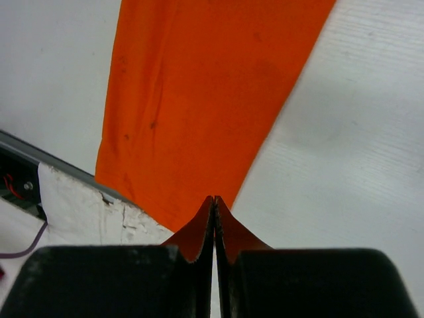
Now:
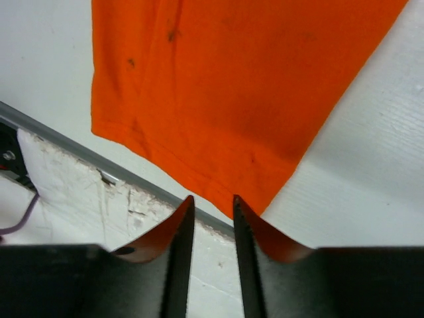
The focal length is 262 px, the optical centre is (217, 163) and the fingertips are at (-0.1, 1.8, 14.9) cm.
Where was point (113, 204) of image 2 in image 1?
[110, 221]
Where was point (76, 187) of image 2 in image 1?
[81, 208]
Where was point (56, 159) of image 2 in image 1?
[67, 185]
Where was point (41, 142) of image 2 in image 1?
[56, 173]
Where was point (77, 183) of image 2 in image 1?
[82, 204]
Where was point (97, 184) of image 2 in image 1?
[98, 204]
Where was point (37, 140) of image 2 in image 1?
[53, 171]
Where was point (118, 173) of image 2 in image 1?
[116, 195]
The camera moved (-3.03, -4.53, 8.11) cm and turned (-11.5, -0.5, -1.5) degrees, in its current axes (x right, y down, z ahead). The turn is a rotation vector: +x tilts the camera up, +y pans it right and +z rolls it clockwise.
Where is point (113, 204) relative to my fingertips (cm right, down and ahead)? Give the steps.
In image 1: (110, 221)
Lens distortion: small
Without the rotation = (110, 221) rotated by (11.5, 0.5, 1.5) degrees = (114, 165)
Shift in y = 165 − 204 = -39 px
Pixels from centre = 165 − 163 = 2 px
Depth = (focal length × move down − pixels from centre × move ahead) / shift = (262 × (-4.53) − 2 × 8.11) / (-39) = (-1186.86 − 16.22) / (-39) = -1203.08 / (-39) = 30.8 cm
Right of the camera = (x − centre x) × depth / focal length = (113 − 217) × 30.8 / 262 = -12.2 cm
Down from the camera = (y − centre y) × depth / focal length = (204 − 163) × 30.8 / 262 = 4.8 cm
From the fingertips = (right, down, depth) − fingertips = (-12.2, 4.8, 30.8) − (-0.1, 1.8, 14.9) = (-12.1, 3.0, 15.9) cm
Between the fingers? no
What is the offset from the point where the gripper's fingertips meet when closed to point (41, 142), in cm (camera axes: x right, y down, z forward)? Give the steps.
In image 1: (56, 173)
Lens distortion: small
Without the rotation = (56, 173) rotated by (11.5, 0.5, 1.5) degrees = (57, 116)
Shift in y = 116 − 142 = -26 px
Pixels from centre = 116 − 163 = -47 px
Depth = (focal length × move down − pixels from centre × move ahead) / shift = (262 × (-4.53) − (-47) × 8.11) / (-26) = (-1186.86 − (-381.17)) / (-26) = -805.69 / (-26) = 31.0 cm
Right of the camera ≈ -21.1 cm
Down from the camera ≈ -2.5 cm
From the fingertips = (right, down, depth) − fingertips = (-21.1, -2.5, 31.0) − (-0.1, 1.8, 14.9) = (-21.0, -4.3, 16.1) cm
Between the fingers? no
